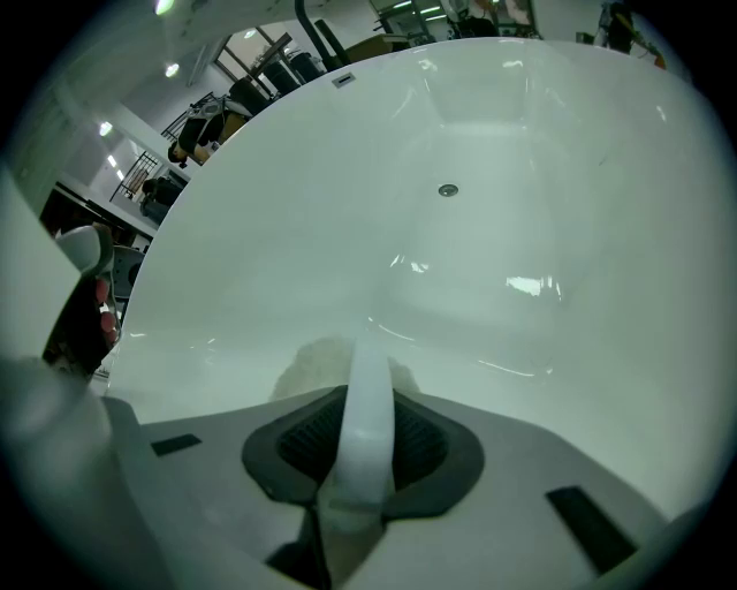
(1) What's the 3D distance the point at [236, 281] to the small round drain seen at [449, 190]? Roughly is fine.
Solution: 25 in
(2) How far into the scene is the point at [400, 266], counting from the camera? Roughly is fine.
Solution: 18 in
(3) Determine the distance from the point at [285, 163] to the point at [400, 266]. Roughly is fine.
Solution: 14 in
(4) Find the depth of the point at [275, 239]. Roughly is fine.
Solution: 11 in
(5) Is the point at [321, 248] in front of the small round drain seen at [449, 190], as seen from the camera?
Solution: yes
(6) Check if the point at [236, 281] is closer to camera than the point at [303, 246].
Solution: yes
